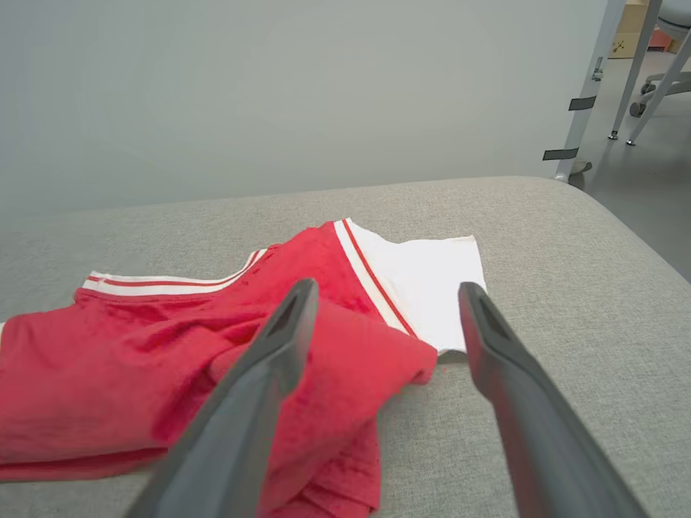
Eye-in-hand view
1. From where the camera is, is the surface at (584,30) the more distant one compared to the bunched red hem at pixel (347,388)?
Yes
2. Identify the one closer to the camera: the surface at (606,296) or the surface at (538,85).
surface at (606,296)
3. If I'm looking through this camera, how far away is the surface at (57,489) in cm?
20.2
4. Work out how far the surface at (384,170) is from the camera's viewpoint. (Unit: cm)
66.7
